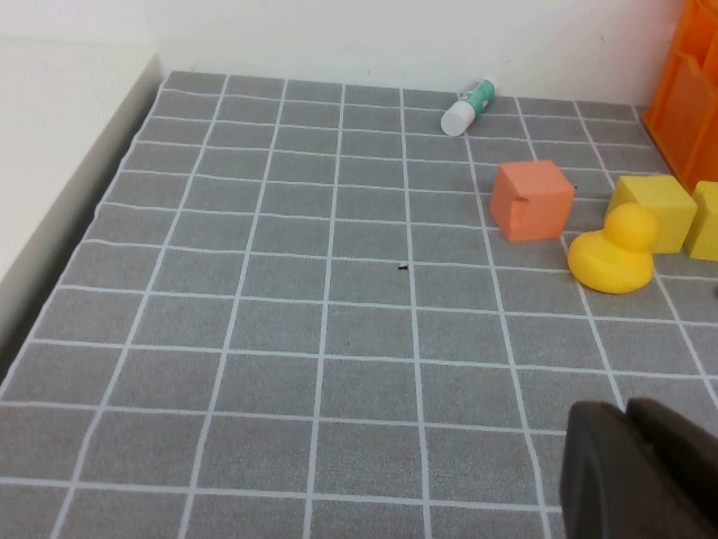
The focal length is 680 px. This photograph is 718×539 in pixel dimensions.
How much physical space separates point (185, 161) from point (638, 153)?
1.224 feet

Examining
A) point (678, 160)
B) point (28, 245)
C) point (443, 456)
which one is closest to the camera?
point (443, 456)

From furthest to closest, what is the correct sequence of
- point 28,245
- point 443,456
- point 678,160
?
point 678,160
point 28,245
point 443,456

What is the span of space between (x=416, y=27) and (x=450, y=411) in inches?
14.98

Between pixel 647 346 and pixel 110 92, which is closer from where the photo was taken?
pixel 647 346

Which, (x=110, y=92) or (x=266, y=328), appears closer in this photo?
(x=266, y=328)

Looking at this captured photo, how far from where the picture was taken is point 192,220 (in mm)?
466

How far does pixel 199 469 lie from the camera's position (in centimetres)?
31.8

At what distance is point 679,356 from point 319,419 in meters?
0.21

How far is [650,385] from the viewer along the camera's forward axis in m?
0.37

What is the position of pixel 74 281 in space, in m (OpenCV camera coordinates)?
(-0.169, 0.003, 0.413)

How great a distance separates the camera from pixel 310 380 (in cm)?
36.2

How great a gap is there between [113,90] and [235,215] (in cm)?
19.5

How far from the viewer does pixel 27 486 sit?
0.31 m

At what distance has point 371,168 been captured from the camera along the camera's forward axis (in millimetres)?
531

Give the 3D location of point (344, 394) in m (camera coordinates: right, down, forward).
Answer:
(-0.005, 0.062, 0.356)

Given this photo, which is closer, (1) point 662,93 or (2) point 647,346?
(2) point 647,346

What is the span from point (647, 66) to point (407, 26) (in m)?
0.22

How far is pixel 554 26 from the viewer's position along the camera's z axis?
1.940ft

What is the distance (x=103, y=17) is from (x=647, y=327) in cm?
52.1

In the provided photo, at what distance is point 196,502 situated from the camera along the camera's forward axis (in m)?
0.30

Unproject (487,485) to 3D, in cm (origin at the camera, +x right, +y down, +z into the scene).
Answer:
(6.3, 9.8, 31.9)

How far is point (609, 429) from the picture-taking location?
9.8cm
